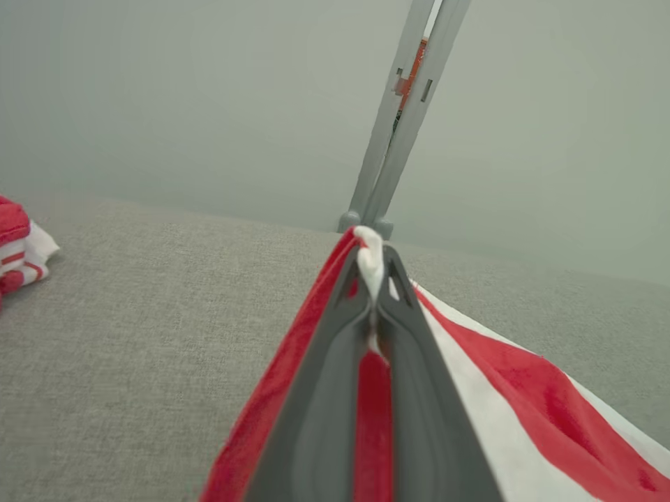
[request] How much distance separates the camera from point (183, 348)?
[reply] 19.9 centimeters
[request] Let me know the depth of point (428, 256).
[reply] 35.1 centimeters
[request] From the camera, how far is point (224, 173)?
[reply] 58.8 centimeters
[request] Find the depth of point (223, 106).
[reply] 51.9 centimeters
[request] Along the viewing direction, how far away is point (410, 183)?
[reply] 62.1 centimeters
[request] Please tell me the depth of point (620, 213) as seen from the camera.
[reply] 68.9 centimeters
